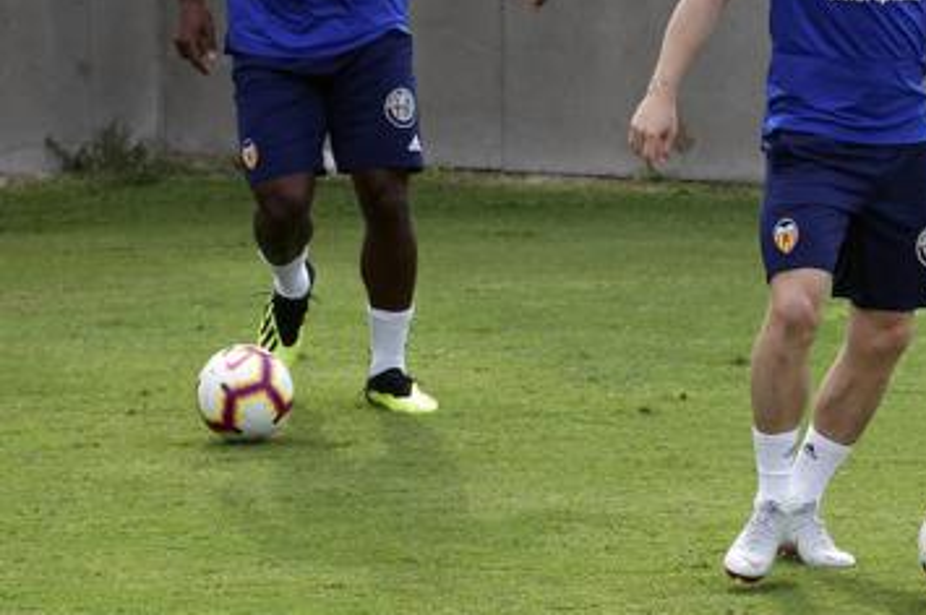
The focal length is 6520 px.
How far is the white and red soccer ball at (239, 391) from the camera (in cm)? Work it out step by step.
Endpoints: (195, 391), (295, 391)
True size ≈ 29.7 cm
Apparent size = 295 - 195 = 100 px
Depth = focal length * true size / apparent size = 6520 * 29.7 / 100 = 1936.4 cm
